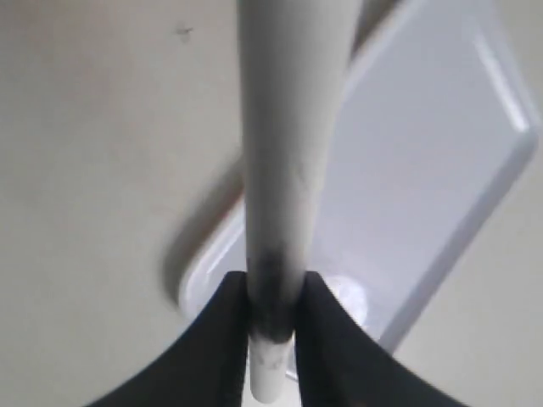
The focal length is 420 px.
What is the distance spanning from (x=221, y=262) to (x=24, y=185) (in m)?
0.109

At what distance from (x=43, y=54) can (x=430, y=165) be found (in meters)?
0.244

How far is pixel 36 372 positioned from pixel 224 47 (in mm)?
188

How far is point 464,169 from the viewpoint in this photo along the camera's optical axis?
314mm

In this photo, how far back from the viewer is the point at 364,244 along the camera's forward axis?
0.957ft

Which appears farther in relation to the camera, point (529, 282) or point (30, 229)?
point (529, 282)

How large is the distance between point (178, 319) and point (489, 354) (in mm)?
319

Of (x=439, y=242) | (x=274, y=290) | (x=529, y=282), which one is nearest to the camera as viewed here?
(x=274, y=290)

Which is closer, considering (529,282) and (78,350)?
(78,350)

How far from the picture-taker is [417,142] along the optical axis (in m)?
0.284

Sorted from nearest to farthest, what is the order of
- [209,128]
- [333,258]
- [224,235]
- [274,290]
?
[274,290]
[209,128]
[224,235]
[333,258]

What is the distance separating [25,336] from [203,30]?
0.562 ft

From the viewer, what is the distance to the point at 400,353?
13.41 inches

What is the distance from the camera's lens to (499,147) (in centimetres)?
32.4

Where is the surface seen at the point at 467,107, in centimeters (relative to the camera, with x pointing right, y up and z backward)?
(13.8, 5.6, -29.5)

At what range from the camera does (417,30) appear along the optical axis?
25.5 centimetres

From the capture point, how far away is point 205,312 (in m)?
0.092

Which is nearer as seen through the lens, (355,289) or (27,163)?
(27,163)

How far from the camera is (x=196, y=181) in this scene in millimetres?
223

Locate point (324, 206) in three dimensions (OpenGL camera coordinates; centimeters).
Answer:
(3.5, -1.2, -26.6)

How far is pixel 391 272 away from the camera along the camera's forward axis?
31.1cm

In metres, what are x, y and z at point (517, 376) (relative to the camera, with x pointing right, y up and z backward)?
(0.258, -0.198, -0.440)

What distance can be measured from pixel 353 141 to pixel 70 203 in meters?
0.163
